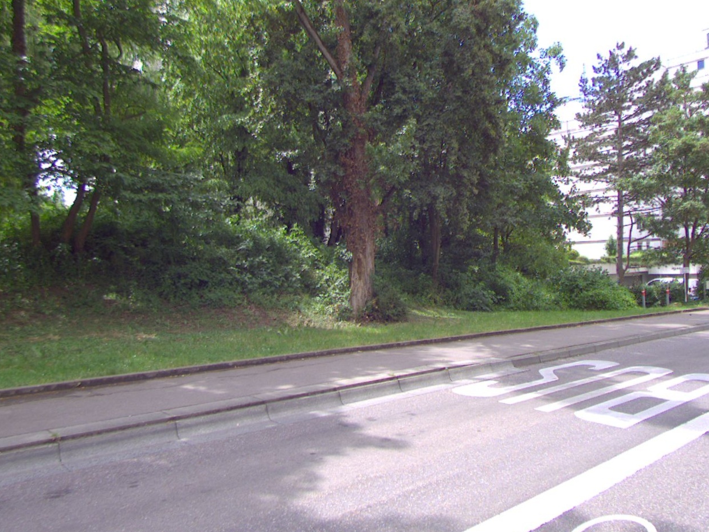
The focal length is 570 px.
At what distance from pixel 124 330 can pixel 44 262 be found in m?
3.64

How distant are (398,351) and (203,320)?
476 cm

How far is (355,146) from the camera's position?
1339 cm

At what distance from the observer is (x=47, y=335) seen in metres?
9.74

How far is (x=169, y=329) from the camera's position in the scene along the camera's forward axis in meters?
11.0

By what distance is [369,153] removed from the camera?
43.3 ft

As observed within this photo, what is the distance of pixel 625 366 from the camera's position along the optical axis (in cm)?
879

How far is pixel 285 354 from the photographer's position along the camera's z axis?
8.31 metres

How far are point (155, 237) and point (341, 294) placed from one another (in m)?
5.16

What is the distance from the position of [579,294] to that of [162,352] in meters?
17.5

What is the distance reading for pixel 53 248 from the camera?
12.7 metres

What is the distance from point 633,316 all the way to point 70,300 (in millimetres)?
14653

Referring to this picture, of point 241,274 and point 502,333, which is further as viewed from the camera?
point 241,274

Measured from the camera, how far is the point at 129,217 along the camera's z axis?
15.6 meters

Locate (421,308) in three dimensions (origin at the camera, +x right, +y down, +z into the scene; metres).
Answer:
(2.02, 1.23, 17.34)

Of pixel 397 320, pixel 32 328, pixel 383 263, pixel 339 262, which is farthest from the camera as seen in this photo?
pixel 383 263

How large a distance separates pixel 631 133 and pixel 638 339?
2118 centimetres

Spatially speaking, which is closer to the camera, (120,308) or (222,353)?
(222,353)

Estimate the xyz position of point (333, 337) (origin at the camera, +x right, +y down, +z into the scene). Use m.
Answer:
(-0.37, 1.21, 9.99)

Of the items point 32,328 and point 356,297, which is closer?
point 32,328

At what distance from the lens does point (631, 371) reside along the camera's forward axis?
840 centimetres

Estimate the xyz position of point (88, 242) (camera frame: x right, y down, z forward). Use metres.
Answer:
(-6.69, -0.57, 14.03)

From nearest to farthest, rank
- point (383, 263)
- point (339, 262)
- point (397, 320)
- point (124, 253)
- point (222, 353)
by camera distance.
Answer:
point (222, 353)
point (397, 320)
point (124, 253)
point (339, 262)
point (383, 263)
